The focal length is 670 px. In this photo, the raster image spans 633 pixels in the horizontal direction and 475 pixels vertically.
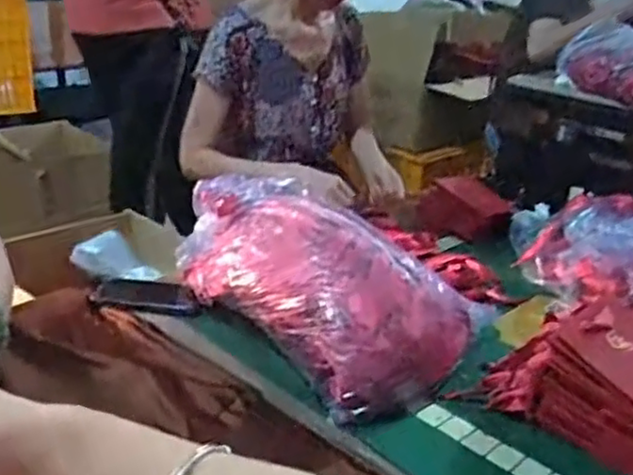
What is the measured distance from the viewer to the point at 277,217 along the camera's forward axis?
89.0 cm

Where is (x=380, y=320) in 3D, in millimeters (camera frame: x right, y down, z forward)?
(73, 96, 766)

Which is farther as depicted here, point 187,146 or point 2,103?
point 2,103

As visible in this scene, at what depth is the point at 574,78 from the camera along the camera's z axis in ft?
4.82

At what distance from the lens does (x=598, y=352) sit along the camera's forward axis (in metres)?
0.72

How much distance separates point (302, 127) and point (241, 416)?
814mm

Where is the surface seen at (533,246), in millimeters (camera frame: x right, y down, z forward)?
(386, 16, 1184)

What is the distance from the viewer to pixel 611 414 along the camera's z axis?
69.9 centimetres

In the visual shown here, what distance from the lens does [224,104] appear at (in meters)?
1.40

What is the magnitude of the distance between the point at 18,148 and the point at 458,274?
6.168 feet

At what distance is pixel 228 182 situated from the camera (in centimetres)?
101.1

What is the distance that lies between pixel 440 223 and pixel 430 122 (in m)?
1.15

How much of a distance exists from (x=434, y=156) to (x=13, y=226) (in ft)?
5.01

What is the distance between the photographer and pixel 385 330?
2.504ft

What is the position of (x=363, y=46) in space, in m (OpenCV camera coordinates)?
(0.104, -0.427, 1.496)

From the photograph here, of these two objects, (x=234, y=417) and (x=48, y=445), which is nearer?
(x=48, y=445)

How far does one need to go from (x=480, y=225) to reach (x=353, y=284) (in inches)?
21.40

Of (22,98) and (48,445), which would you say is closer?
(48,445)

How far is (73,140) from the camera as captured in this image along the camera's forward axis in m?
2.67

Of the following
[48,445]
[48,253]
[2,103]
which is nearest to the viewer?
[48,445]

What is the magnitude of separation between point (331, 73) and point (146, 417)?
0.95 metres

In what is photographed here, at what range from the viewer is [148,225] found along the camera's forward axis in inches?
63.56

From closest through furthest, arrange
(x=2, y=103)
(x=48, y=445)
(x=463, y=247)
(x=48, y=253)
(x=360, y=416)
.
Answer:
(x=48, y=445), (x=360, y=416), (x=463, y=247), (x=48, y=253), (x=2, y=103)
